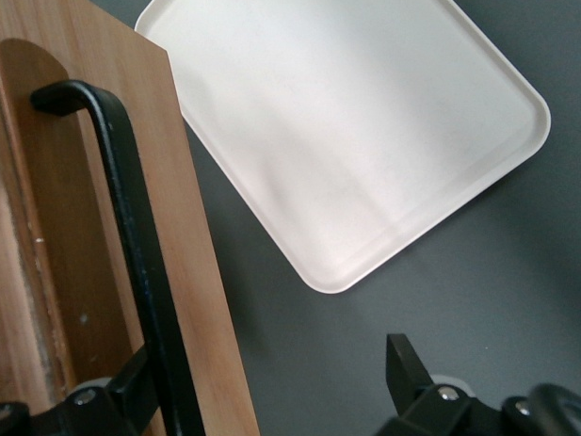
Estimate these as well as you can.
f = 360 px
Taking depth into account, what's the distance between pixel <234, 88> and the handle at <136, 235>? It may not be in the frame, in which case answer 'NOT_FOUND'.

roughly 12.0 inches

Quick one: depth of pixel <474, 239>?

roughly 12.9 inches

